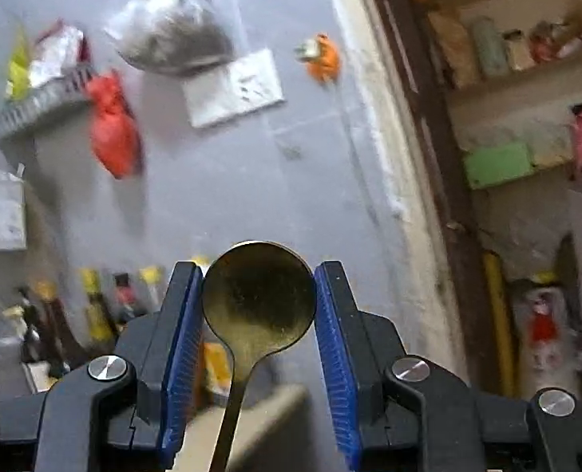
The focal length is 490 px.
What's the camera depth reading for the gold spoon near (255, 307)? 125 mm
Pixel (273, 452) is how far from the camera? 876 mm
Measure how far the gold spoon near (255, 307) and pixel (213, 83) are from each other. 720 mm
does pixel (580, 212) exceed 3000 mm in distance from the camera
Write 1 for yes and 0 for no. 0
